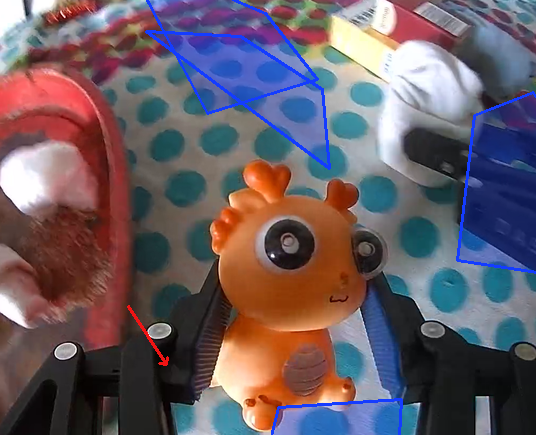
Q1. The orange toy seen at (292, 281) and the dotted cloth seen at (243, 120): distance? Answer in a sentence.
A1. Going straight from the orange toy seen at (292, 281) to the dotted cloth seen at (243, 120) covers 5.5in.

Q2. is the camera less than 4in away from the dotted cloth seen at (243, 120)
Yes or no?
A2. no

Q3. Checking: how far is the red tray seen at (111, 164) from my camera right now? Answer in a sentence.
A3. The distance between the camera and the red tray seen at (111, 164) comes out to 6.0in.

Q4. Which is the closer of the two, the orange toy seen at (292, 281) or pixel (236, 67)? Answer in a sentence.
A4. Measured from the camera, the closer of the orange toy seen at (292, 281) and pixel (236, 67) is the orange toy seen at (292, 281).

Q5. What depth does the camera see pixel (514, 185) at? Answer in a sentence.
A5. Seen from the camera, pixel (514, 185) lies at a depth of 4.0in.

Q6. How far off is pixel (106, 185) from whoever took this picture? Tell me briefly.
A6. The depth of pixel (106, 185) is 7.4in.

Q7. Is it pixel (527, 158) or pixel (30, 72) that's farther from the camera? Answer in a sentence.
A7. Ranking pixel (527, 158) and pixel (30, 72) by depth, the farther comes out as pixel (30, 72).

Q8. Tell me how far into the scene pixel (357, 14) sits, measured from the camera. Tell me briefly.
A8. The distance between the lens and pixel (357, 14) is 7.9in.

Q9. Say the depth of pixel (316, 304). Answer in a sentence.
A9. Seen from the camera, pixel (316, 304) lies at a depth of 3.5in.

